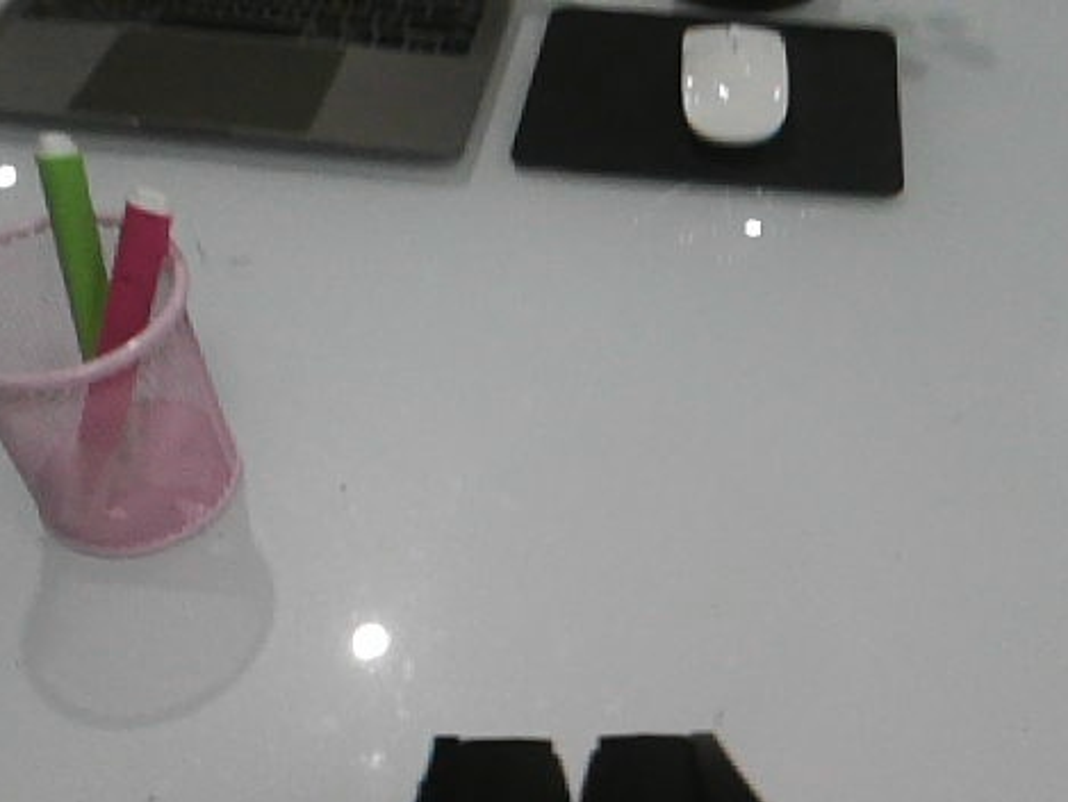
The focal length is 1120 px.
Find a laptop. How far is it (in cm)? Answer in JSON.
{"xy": [374, 78], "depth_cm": 64.5}
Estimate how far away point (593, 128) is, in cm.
63.1
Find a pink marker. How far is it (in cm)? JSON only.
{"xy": [142, 249], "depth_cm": 40.1}
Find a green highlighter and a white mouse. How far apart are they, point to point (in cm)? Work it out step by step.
Green highlighter: pixel (60, 165), depth ≈ 39.9 cm
White mouse: pixel (734, 62), depth ≈ 62.6 cm
Difference in the image plane ≈ 30.2 cm
Depth difference = 62.6 − 39.9 = 22.7 cm
Distance = √(difference in the image plane² + depth difference²) = √(30.2² + 22.7²) = 37.8 cm
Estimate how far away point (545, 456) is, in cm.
48.2
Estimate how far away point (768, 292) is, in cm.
54.8
